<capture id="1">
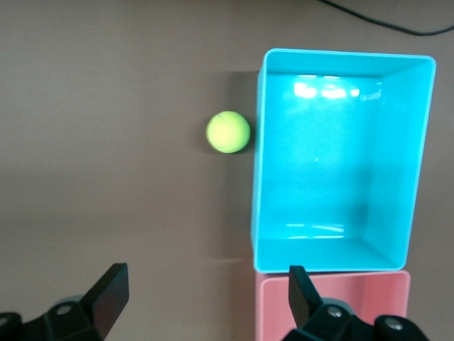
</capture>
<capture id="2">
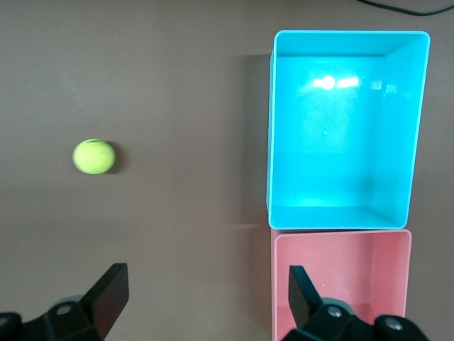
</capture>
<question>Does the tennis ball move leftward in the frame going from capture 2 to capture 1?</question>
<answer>No</answer>
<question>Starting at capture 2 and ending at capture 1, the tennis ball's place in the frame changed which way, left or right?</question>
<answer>Right</answer>
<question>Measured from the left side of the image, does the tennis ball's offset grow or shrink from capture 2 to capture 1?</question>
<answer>Grow</answer>
